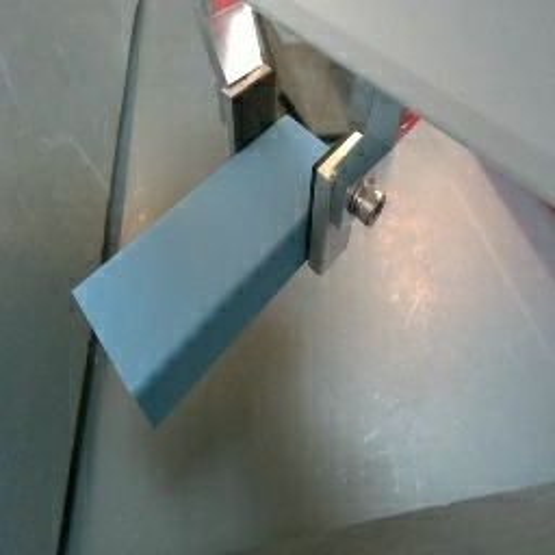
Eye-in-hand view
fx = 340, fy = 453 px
If I'm looking through this camera, how far away is the arch seen at (207, 272)? 122 mm
What's the depth of point (159, 506) in this frame? 146 mm
distance camera point (20, 391) 140 mm
